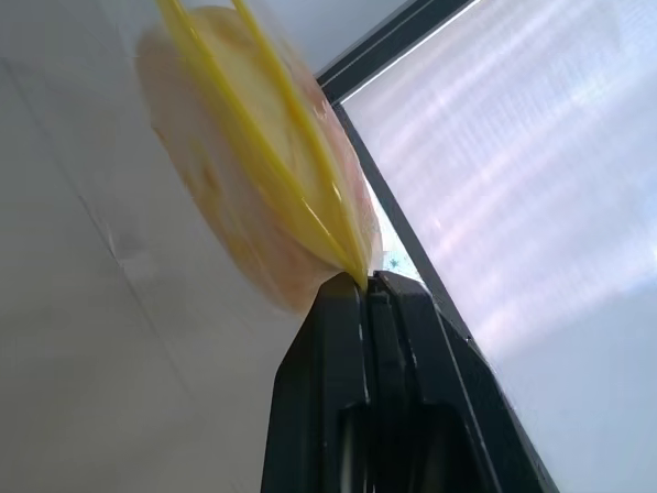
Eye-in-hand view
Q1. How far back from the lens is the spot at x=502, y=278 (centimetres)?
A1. 76.2 cm

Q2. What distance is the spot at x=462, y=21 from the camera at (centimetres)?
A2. 81.5 cm

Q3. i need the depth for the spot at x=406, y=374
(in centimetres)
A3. 6.5 cm

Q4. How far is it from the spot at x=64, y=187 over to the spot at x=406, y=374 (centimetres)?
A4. 30.4 cm

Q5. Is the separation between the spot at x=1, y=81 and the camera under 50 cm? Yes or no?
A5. yes

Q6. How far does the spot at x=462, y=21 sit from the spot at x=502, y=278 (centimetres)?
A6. 48.7 cm

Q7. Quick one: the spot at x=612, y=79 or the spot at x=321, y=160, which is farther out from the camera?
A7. the spot at x=612, y=79

